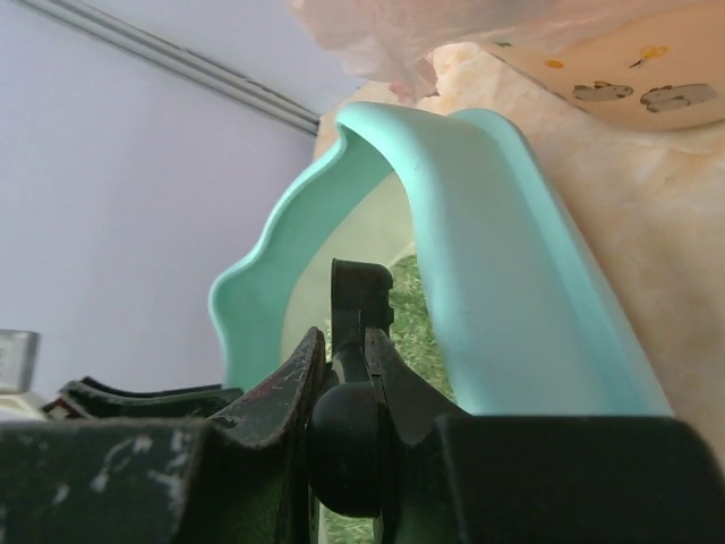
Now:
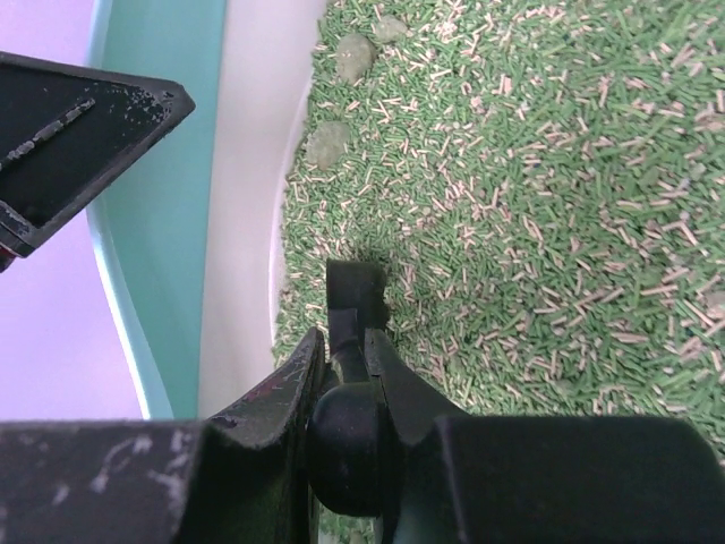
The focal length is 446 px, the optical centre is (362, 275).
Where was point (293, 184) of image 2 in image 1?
hidden
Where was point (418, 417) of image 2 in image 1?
on the gripper
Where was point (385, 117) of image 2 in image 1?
hidden
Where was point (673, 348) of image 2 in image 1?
out of view
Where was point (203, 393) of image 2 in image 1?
out of view
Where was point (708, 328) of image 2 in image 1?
out of view
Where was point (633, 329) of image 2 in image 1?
out of view
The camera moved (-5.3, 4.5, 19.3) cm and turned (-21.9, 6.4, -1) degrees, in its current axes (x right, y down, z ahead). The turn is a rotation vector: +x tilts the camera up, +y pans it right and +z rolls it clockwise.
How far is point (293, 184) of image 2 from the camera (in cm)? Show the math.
In image 1: hidden, so can't triangulate
Depth ≈ 26.8 cm
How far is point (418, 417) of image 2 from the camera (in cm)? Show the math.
In image 1: it moves with the camera, so can't triangulate
Depth ≈ 7.6 cm
